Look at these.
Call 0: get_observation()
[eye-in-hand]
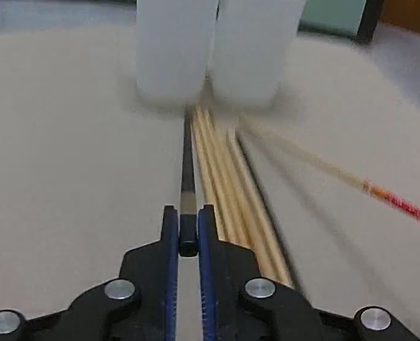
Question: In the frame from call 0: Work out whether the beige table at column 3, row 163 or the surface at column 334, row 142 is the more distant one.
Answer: The more distant is the surface at column 334, row 142.

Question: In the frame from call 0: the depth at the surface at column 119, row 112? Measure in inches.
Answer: It's about 12.9 in away.

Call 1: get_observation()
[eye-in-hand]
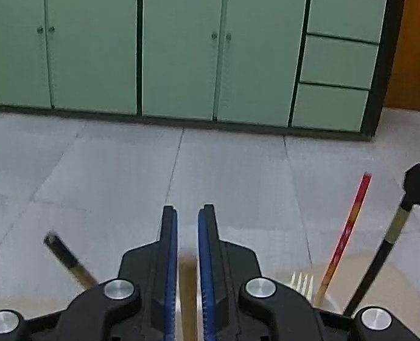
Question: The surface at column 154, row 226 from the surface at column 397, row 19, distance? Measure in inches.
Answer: ~53.7 in

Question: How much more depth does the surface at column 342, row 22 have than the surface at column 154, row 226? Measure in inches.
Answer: By about 10.0 in.

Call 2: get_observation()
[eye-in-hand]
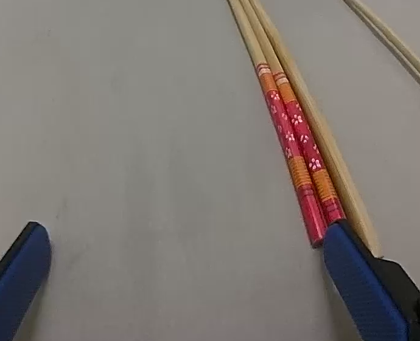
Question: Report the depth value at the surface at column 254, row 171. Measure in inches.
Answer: 5.7 in.

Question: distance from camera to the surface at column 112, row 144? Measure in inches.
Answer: Estimated at 5.7 in.

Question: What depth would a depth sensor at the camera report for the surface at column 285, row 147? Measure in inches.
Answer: Approximately 5.8 in.

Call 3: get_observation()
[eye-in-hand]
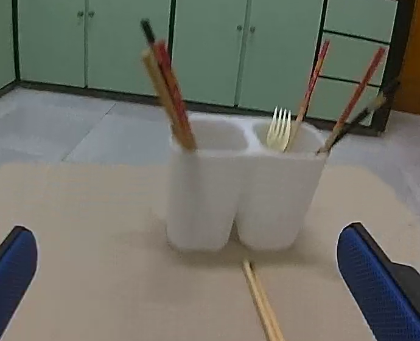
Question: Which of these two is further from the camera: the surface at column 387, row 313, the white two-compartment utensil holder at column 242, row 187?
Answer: Probably the white two-compartment utensil holder at column 242, row 187.

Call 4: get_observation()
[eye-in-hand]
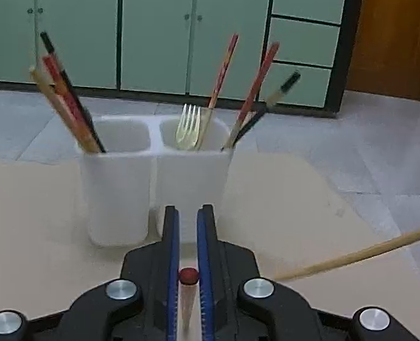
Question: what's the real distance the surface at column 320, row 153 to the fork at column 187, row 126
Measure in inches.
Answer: Estimated: 53.4 in.

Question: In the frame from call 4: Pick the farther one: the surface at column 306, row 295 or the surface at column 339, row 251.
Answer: The surface at column 339, row 251, I'd say.

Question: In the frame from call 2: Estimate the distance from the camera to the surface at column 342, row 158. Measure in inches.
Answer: Looks like 5.7 in.

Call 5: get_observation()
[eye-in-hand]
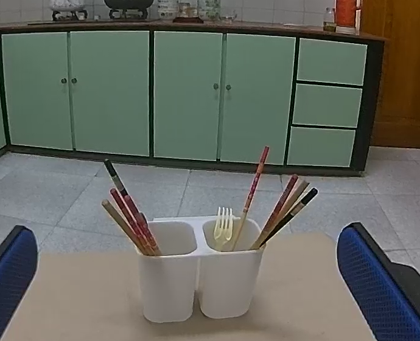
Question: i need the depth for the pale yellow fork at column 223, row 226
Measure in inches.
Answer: It's 18.8 in away.

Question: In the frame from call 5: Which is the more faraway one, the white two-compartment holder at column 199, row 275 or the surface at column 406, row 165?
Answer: The surface at column 406, row 165 is further away.

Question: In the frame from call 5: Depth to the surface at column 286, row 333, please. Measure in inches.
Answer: Somewhere near 17.6 in.

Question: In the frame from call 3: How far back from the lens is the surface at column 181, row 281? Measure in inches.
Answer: It's roughly 13.6 in from the lens.

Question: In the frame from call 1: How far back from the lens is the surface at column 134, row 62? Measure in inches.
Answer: I'd say 64.4 in.

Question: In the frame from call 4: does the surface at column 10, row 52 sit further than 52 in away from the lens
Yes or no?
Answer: yes

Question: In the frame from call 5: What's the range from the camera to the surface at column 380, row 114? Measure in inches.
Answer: 93.5 in or so.

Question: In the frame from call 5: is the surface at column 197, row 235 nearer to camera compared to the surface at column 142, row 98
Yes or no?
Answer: yes

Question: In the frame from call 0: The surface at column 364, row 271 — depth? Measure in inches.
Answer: Around 9.6 in.

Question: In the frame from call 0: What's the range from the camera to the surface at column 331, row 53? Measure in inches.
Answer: It's about 19.2 in away.

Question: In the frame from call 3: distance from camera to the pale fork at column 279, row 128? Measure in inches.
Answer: Roughly 15.2 in.

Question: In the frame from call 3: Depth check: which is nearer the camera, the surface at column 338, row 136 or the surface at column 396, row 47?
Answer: The surface at column 338, row 136 is the nearer one.

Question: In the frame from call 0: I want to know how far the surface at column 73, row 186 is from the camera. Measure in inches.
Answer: Depth: 10.3 in.

